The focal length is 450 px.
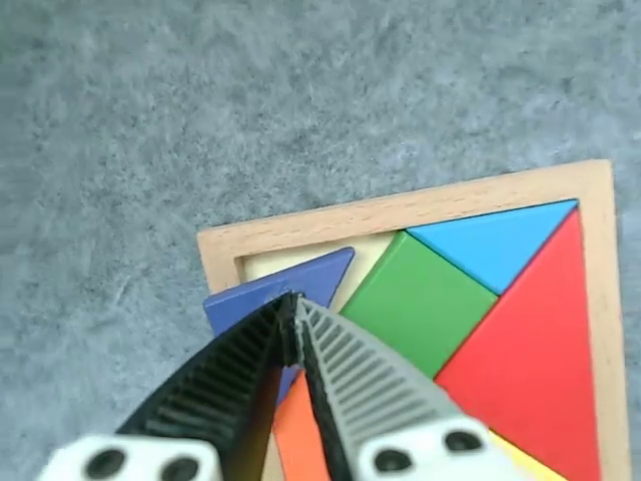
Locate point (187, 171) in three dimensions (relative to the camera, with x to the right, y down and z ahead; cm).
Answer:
(-4.2, -2.2, 14.5)

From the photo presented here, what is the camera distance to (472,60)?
132mm

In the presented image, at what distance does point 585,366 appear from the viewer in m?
0.138

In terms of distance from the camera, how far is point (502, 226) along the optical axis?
0.132 meters

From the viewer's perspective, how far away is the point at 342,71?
0.444 feet

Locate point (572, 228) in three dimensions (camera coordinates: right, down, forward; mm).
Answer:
(73, -3, 131)

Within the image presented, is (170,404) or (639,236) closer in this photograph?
(170,404)

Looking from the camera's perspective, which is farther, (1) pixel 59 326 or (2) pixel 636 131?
(1) pixel 59 326

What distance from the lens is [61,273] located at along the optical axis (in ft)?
0.508

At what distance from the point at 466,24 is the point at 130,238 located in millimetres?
123

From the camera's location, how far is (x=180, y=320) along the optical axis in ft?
0.508

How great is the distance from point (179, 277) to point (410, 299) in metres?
0.076

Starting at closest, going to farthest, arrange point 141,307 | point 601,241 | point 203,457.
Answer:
point 203,457 < point 601,241 < point 141,307

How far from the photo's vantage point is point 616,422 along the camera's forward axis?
14.1 centimetres

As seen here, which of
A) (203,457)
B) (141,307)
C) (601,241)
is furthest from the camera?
(141,307)

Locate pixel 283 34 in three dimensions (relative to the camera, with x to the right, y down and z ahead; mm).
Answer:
(-11, -61, 135)

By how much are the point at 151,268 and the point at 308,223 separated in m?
0.057

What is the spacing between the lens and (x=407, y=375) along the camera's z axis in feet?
0.306

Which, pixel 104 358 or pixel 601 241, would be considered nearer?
pixel 601 241

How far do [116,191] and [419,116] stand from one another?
0.099 metres

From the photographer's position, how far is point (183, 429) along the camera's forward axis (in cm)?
8.1

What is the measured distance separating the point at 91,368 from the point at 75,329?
0.015 meters

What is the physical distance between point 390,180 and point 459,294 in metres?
0.040
